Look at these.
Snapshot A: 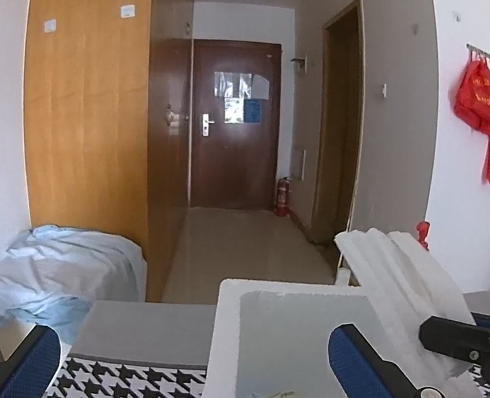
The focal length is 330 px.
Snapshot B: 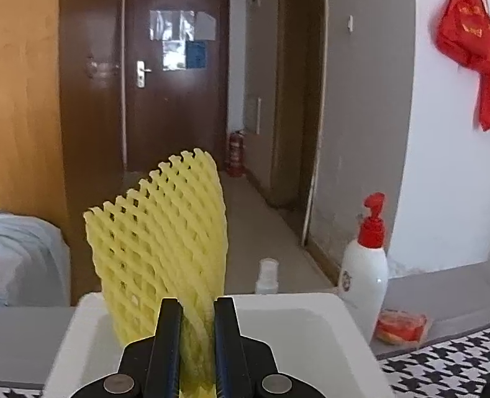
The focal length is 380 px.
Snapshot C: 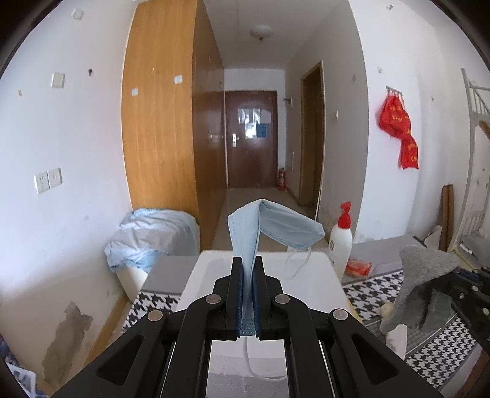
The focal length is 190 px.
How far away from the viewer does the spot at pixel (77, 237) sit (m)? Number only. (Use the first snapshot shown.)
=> 1.27
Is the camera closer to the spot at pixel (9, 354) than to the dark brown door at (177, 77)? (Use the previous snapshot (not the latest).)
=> yes
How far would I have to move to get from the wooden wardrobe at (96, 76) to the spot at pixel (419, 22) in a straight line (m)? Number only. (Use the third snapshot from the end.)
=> 1.57
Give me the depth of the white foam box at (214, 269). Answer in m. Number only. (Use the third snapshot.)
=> 0.23
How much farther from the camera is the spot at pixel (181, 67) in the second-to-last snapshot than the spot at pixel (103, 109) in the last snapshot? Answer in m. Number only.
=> 2.75
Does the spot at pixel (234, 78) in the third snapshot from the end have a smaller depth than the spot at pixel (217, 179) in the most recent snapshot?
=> no
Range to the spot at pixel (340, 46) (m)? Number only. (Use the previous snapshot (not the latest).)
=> 1.84
